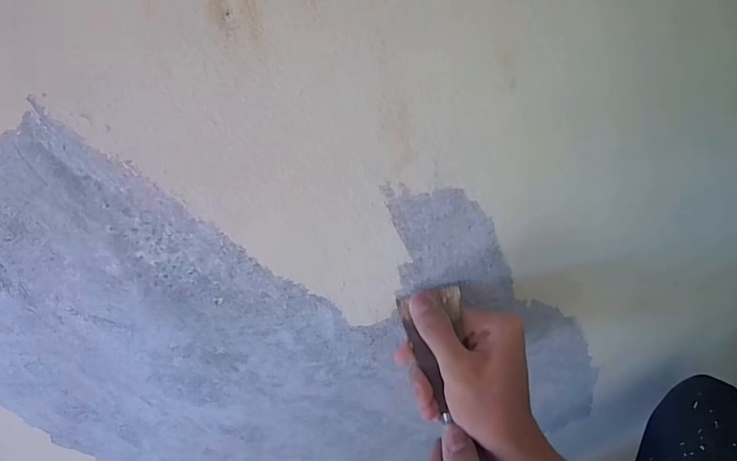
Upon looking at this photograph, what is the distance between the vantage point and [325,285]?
13.58 inches

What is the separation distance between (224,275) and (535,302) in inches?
10.23

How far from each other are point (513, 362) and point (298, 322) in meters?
0.164

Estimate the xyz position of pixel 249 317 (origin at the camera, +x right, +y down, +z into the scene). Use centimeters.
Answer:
(-8.7, 6.6, 35.0)

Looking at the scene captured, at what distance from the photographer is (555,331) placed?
439 millimetres

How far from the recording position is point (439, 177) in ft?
1.018

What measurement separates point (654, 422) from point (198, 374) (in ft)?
1.785

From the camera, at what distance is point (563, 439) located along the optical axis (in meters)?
0.598

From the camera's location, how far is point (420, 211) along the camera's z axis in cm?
32.3

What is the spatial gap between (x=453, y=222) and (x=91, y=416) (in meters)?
0.380

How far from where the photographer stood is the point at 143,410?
39.7cm

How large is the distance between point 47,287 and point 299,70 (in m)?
0.244

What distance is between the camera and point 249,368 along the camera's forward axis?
382 millimetres

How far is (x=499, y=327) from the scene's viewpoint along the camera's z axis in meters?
0.341

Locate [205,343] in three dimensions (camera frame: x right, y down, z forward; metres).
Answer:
(-0.125, 0.090, 0.357)

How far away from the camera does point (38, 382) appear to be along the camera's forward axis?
35.7 cm

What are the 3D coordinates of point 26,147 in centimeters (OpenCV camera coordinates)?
(-20.8, -4.8, 24.0)

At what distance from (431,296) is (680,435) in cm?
38.6
